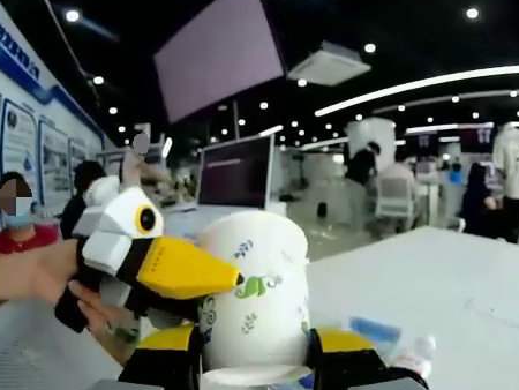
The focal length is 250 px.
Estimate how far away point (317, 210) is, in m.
5.00
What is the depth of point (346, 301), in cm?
45.6
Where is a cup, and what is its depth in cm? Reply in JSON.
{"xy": [255, 324], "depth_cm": 9.6}
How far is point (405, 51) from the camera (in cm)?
235.4
